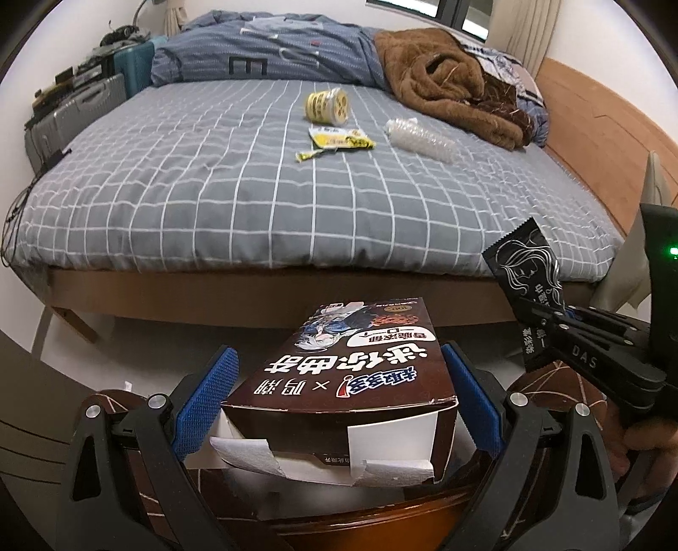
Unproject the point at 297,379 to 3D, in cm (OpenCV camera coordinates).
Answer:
(-1.6, 4.0, 9.9)

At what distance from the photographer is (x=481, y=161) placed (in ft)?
1.736

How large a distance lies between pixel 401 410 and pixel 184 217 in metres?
0.314

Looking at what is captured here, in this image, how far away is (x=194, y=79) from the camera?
706 millimetres

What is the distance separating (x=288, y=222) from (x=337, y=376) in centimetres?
22.7

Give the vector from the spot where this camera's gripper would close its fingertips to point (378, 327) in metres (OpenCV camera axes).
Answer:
(0.024, -0.007, 0.018)

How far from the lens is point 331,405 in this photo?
0.252 ft

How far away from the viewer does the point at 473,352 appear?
794 mm

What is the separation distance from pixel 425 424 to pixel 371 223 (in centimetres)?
26.8

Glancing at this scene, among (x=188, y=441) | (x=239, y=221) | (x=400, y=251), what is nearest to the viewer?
(x=188, y=441)

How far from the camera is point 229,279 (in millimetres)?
350

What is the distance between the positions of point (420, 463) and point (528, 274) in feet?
0.597

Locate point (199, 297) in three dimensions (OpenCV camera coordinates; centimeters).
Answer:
(-22.4, 3.1, 38.3)

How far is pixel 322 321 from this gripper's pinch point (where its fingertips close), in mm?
47

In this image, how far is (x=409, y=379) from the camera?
0.086 meters

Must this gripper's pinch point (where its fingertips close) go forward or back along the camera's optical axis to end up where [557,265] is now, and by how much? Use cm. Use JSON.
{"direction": "forward", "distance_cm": 2.2}

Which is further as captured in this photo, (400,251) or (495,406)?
(400,251)

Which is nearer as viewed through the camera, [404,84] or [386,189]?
[386,189]

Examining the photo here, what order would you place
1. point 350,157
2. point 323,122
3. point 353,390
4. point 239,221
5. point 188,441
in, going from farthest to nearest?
point 323,122, point 350,157, point 239,221, point 353,390, point 188,441

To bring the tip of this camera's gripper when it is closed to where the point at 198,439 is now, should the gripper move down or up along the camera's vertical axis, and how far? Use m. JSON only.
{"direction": "down", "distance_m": 0.020}

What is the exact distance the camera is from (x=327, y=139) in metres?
0.401

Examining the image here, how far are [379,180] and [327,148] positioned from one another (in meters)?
0.107

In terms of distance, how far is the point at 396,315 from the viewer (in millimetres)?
165

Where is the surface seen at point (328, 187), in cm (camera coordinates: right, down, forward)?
(-1.0, -11.6, 31.9)

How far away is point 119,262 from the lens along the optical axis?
27.0cm

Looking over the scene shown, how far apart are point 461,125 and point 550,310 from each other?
2.634ft

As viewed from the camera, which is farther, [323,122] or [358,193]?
[323,122]
